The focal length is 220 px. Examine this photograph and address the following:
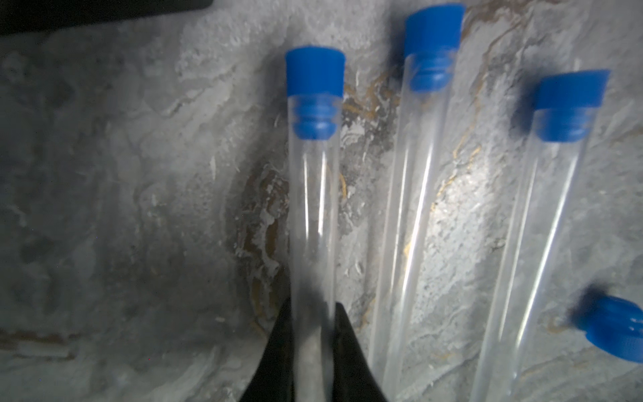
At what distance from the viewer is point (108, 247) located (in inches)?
3.43

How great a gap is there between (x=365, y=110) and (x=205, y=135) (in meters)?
0.058

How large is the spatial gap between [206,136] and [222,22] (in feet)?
0.115

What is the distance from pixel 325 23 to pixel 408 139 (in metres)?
0.046

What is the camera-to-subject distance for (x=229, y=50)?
75 millimetres

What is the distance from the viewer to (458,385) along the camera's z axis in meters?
0.111

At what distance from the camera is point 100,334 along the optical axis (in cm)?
9.5

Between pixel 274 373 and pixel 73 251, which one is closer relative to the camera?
pixel 274 373

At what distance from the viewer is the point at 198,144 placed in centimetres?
8.1

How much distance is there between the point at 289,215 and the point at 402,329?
0.069 metres

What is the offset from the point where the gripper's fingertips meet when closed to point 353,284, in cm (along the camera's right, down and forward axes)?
(1.5, -1.3, 0.1)

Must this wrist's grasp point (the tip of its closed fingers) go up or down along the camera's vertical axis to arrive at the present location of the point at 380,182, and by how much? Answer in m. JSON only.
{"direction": "up", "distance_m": 0.053}

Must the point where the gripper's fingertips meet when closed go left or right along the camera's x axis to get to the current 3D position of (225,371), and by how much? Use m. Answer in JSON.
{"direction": "left", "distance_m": 0.042}

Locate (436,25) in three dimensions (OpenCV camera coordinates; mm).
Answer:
(35, -45, 65)

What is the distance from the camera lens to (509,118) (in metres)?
0.084

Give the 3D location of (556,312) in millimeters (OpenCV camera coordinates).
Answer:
(111, 54, 105)

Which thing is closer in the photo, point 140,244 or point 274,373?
point 274,373

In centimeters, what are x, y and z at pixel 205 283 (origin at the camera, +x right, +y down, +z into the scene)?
(-4.6, 3.6, 9.2)

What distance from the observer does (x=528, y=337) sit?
4.21 inches

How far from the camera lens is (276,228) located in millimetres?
89

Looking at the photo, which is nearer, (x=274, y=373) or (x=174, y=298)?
(x=274, y=373)

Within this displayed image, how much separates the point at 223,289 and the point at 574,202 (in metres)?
0.149

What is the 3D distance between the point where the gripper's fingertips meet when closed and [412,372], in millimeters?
57

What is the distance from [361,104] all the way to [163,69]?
68 millimetres

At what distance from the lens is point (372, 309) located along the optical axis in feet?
0.324
